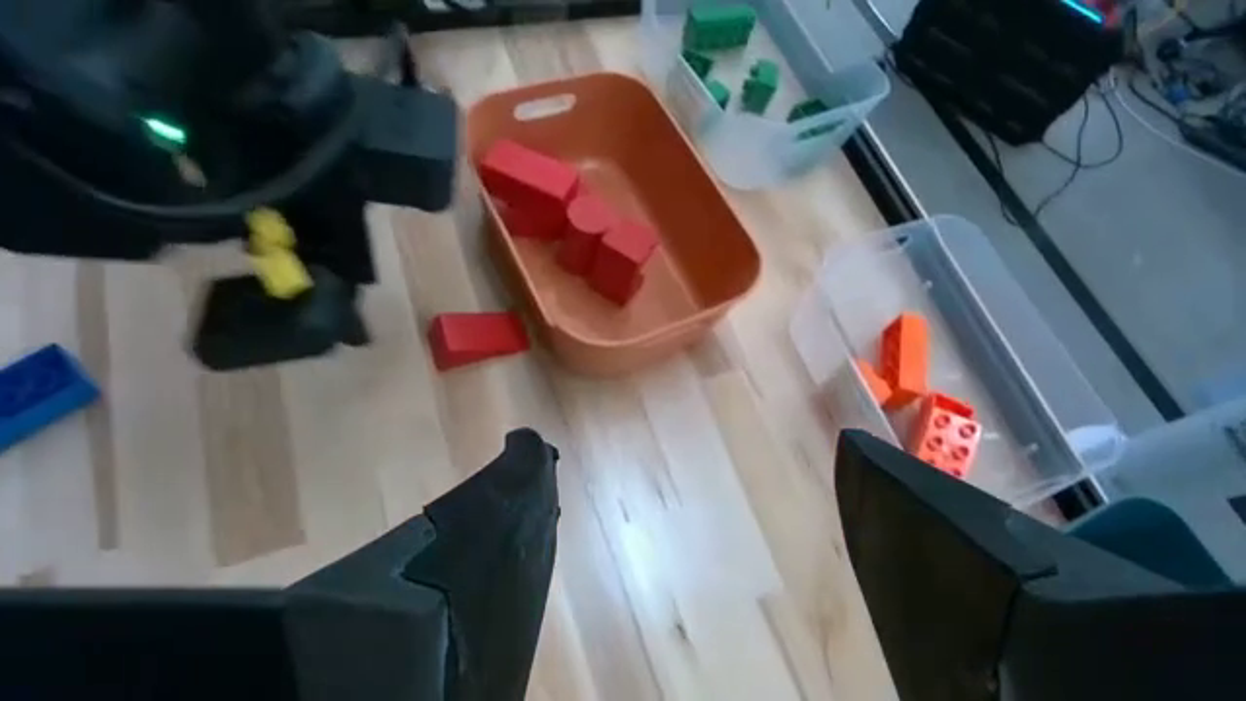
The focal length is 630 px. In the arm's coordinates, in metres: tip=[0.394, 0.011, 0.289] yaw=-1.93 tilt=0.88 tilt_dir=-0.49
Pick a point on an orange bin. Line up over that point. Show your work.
Orange bin: pixel (705, 246)
Where the gripper would land: (570, 633)
Offset right in the picture ≈ 0.082 m
Offset up in the picture ≈ 0.254 m
Picture right, in the arm's axes = (cos(yaw), sin(yaw)) = (cos(-1.93), sin(-1.93)) = (-0.352, -0.936)
Picture up, in the arm's axes = (-sin(yaw), cos(yaw)) = (0.936, -0.352)
Move = offset right * picture right + offset up * picture up = 0.082 * (-0.352, -0.936) + 0.254 * (0.936, -0.352) = (0.209, -0.166) m
New position = tip + move = (0.394, 0.011) + (0.209, -0.166) = (0.603, -0.155) m
Length of the move = sqrt(0.209^2 + (-0.166)^2) = 0.267 m
Already lined up (within 0.02 m)? 0.267 >= 0.02, so no
